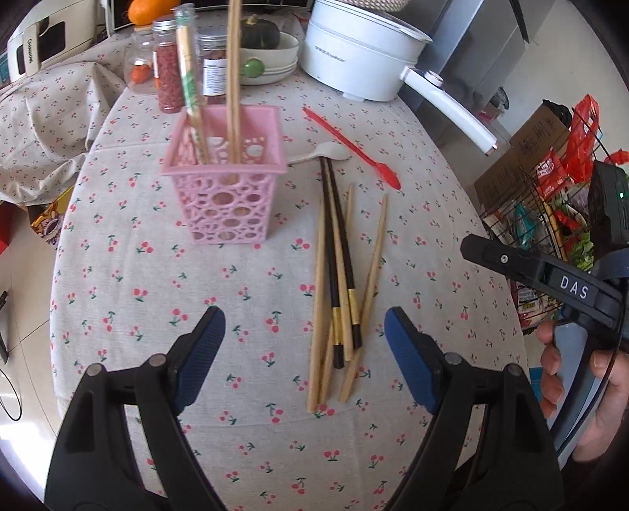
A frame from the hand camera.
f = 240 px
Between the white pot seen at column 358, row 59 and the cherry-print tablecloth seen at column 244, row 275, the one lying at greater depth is the white pot.
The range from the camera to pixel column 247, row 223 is 17.9cm.
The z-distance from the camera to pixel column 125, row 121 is 23.0cm.
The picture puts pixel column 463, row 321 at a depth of 21.9cm.
